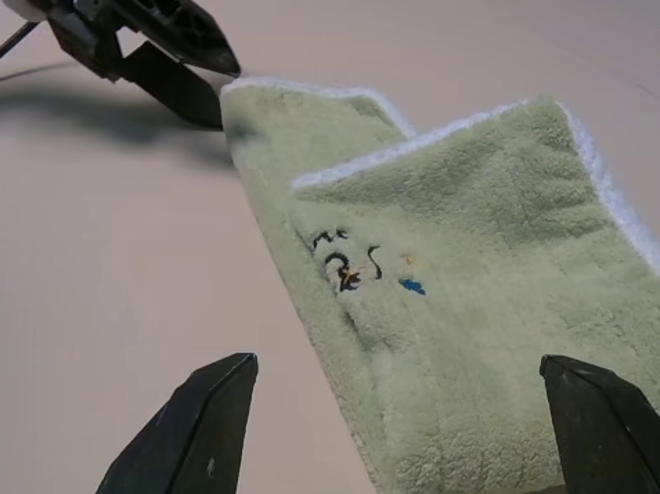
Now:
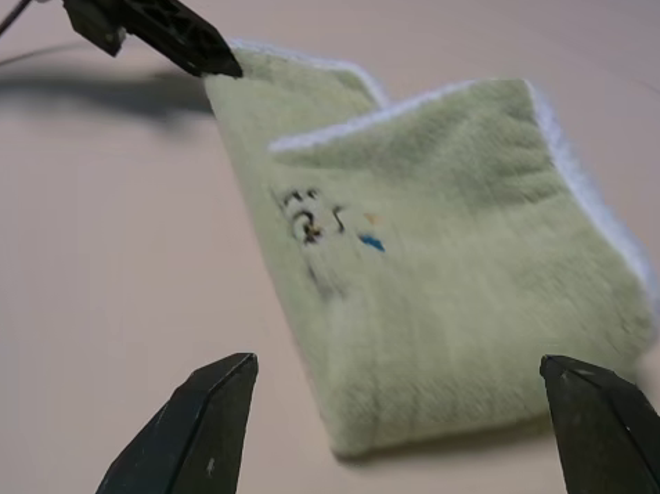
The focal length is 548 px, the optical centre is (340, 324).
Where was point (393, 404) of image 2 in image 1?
[457, 471]
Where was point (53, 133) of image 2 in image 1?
[58, 157]
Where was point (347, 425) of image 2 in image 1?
[404, 493]
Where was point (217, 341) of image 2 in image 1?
hidden
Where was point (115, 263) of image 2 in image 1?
[134, 305]
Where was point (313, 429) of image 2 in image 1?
out of view
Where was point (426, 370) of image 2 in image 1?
[489, 430]
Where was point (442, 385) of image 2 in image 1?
[505, 447]
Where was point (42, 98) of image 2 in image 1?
[44, 119]
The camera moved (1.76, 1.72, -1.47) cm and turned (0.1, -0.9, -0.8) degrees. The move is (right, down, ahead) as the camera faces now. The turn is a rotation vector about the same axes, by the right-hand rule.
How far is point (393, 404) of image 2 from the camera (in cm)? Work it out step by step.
Match in image 1: (457, 471)
Lens distortion: small
Corrected for the turn = (457, 471) rotated by (-0.1, 0.9, 0.8) degrees = (464, 474)
Shift in x = 464 - 393 = 71 px
Pixels from centre = 464 - 340 = 124 px
Depth = (focal length * move right - pixels from centre * move ahead) / shift = (548 * 1.76 - 124 * (-1.47)) / 71 = (964.48 - (-182.28)) / 71 = 1146.76 / 71 = 16.2 cm
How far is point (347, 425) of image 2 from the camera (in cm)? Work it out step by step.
Match in image 1: (404, 493)
Lens distortion: small
Corrected for the turn = (404, 493) rotated by (-0.1, 0.9, 0.8) degrees = (410, 495)
Shift in y = 495 - 425 = 70 px
Pixels from centre = 495 - 324 = 171 px
Depth = (focal length * move down - pixels from centre * move ahead) / shift = (548 * 1.72 - 171 * (-1.47)) / 70 = (942.56 - (-251.37)) / 70 = 1193.93 / 70 = 17.1 cm
